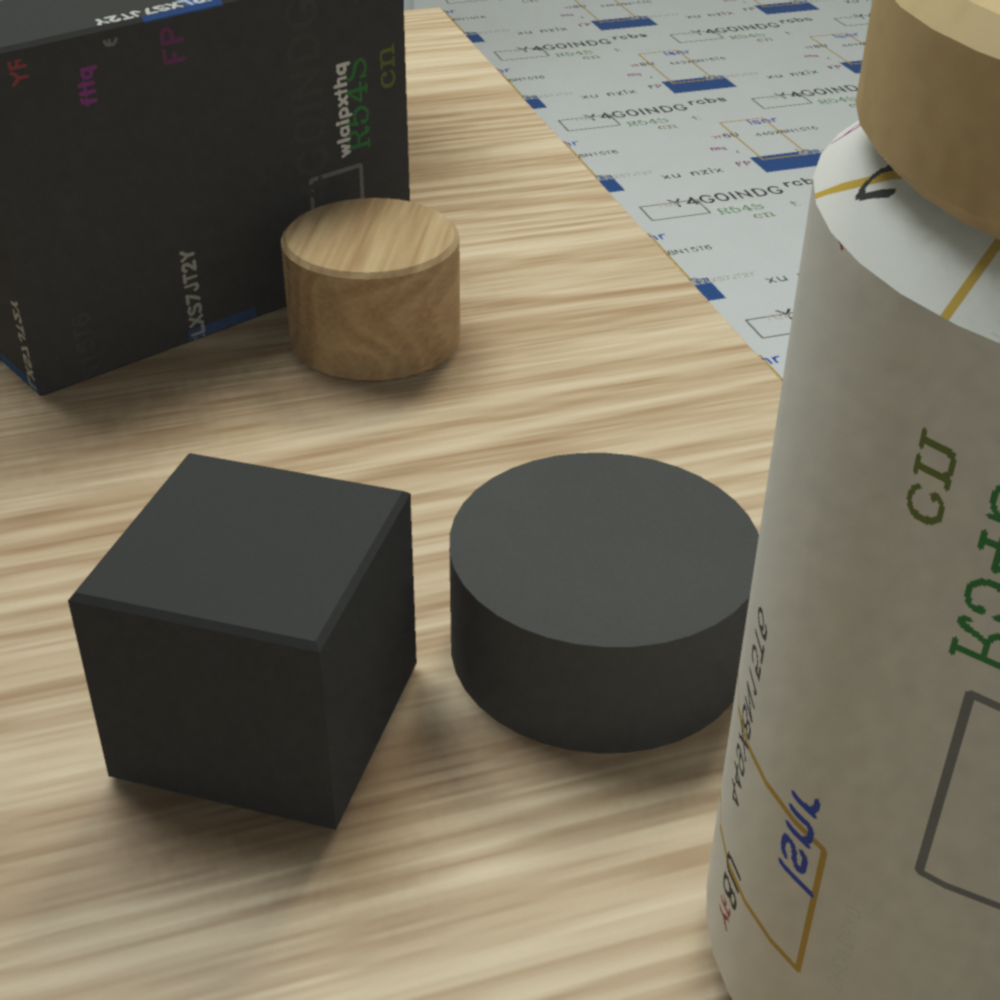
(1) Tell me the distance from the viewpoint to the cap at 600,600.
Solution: 20.0 cm
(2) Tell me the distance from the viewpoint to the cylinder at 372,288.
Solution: 27.4 cm
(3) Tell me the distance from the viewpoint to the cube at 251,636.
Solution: 17.4 cm
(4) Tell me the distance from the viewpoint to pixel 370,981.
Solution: 17.4 cm
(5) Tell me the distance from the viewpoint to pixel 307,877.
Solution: 18.7 cm
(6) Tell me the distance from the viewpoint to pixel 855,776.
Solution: 12.9 cm
